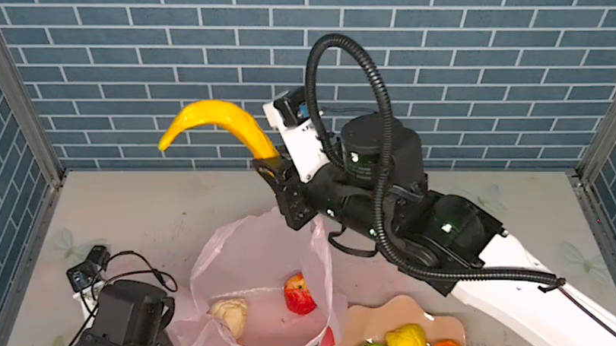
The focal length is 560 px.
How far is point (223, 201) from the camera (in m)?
1.194
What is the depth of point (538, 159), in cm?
126.4
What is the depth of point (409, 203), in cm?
51.7
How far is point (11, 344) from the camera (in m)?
0.972
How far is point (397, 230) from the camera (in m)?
0.517
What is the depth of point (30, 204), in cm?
117.9
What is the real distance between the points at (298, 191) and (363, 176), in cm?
10.5
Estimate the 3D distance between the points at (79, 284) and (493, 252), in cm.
44.8
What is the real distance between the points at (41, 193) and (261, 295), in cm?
58.3
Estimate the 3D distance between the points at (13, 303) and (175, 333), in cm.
47.7
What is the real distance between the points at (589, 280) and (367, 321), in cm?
45.5
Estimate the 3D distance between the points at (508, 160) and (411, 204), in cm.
83.5
